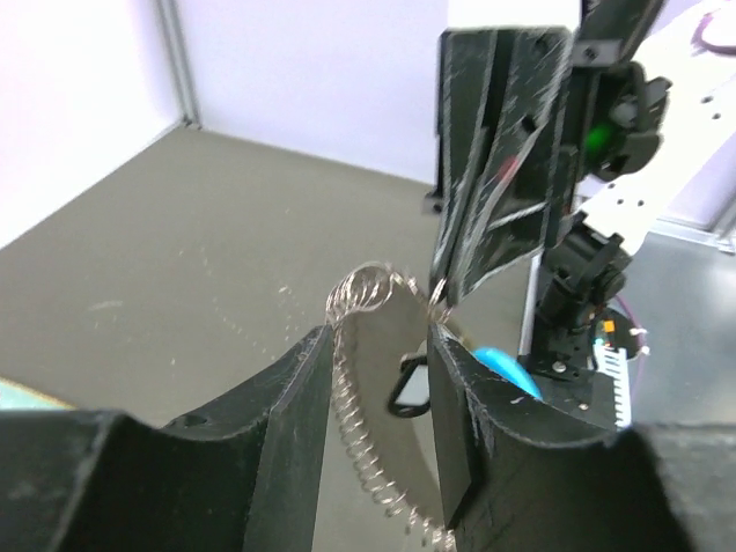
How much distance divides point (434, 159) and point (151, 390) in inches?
23.29

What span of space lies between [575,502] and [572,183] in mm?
201

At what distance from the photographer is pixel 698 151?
1.372 feet

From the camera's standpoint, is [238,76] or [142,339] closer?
[142,339]

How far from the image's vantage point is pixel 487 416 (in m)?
0.075

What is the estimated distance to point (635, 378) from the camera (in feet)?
1.739

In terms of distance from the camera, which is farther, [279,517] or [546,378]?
[546,378]

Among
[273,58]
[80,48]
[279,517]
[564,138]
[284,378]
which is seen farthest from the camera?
[273,58]

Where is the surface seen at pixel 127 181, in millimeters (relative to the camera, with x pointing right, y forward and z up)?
(-403, 761, 159)

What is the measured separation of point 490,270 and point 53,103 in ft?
2.469

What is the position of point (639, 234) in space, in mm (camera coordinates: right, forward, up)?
(280, 459, 43)

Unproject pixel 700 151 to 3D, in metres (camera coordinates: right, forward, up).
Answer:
(0.314, 0.417, 0.118)

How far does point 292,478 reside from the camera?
84 millimetres

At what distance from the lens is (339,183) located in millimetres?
789

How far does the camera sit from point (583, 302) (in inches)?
20.11

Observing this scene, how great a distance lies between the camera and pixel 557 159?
0.679 feet

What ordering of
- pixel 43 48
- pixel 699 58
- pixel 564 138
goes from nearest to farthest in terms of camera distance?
pixel 564 138, pixel 699 58, pixel 43 48

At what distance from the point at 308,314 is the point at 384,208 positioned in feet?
0.829

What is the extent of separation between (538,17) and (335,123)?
2.274 ft

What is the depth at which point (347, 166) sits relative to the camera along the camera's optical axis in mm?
828

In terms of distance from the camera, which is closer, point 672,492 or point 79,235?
point 672,492

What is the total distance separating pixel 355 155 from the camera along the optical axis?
878 mm

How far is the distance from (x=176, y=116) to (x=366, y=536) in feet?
2.852
